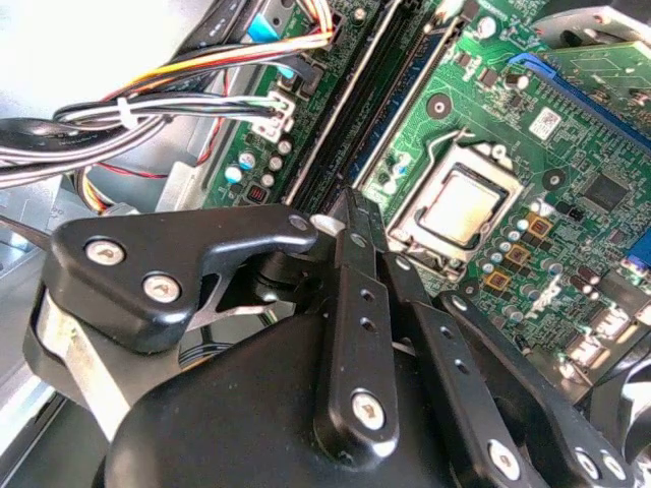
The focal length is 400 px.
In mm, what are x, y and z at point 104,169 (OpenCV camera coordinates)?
(-116, -38, 212)

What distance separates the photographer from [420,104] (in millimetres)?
194

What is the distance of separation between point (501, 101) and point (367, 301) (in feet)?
0.492

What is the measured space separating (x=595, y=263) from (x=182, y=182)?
0.237 m

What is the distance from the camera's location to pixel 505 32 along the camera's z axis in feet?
0.596

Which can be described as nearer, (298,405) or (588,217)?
(298,405)

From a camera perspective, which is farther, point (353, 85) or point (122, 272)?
point (353, 85)

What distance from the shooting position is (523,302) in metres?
0.241

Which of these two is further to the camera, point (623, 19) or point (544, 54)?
point (544, 54)

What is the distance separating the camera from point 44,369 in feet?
0.268

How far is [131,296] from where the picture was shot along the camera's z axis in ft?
0.225

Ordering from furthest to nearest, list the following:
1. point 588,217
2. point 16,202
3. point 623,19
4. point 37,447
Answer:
point 588,217 > point 37,447 > point 16,202 > point 623,19

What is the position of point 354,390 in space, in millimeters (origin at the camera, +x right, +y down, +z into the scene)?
(5, 25, 68)

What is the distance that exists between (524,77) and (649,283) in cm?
14.9

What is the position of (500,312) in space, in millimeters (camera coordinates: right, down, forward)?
(107, 44, 243)

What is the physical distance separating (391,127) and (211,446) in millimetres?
155

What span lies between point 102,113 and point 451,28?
135 mm

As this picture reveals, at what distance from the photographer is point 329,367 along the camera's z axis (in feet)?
0.235

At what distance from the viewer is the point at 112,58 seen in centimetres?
19.5

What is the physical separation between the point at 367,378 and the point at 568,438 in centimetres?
4.9

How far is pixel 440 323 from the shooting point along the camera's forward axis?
9.9 centimetres

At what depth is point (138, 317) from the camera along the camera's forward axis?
0.068 metres

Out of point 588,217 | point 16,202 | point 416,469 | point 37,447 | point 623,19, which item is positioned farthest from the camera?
point 588,217
